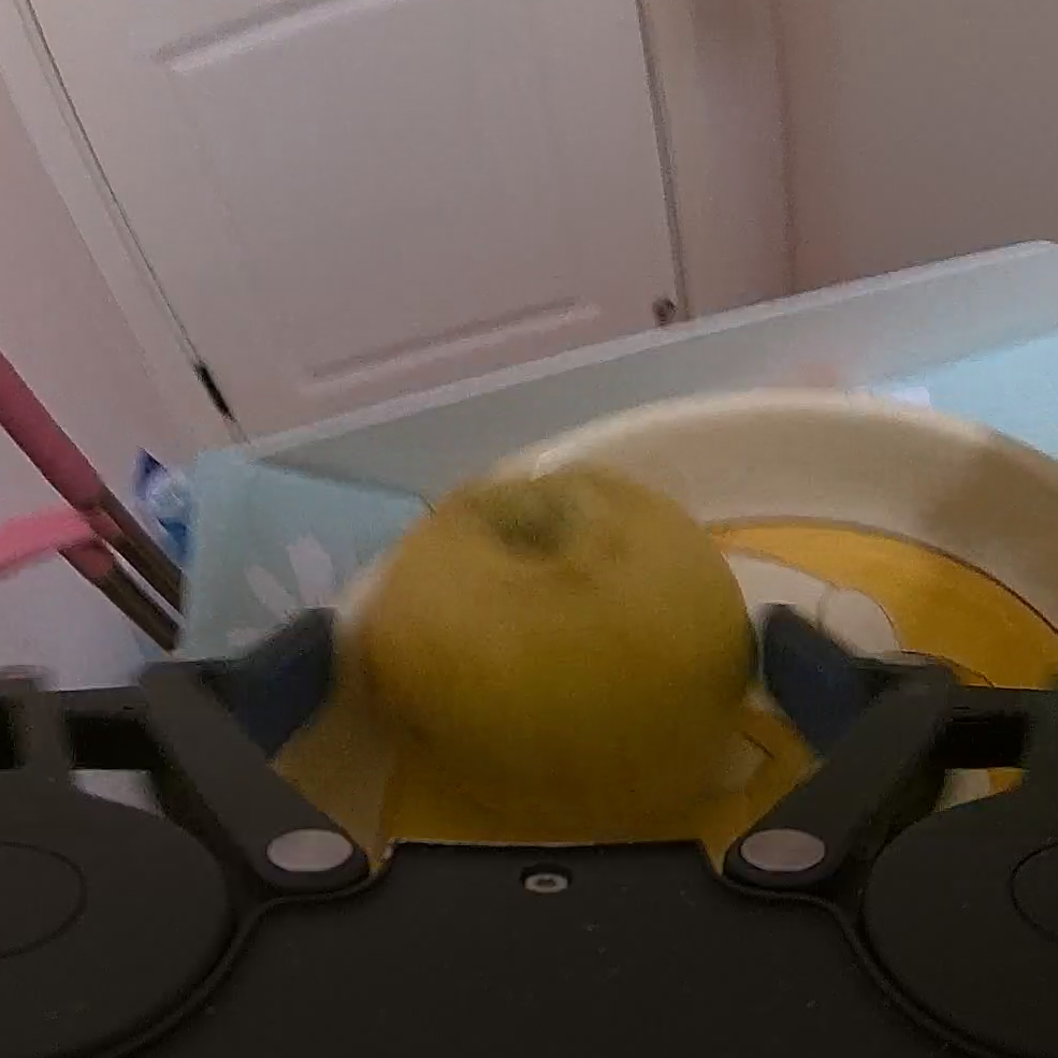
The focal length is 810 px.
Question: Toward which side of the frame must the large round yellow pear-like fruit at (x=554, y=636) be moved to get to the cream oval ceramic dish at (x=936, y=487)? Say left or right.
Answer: Right

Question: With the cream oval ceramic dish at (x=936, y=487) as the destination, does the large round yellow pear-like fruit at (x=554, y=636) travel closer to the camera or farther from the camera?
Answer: Farther

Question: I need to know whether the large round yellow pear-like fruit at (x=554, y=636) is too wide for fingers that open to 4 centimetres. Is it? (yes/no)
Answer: Yes

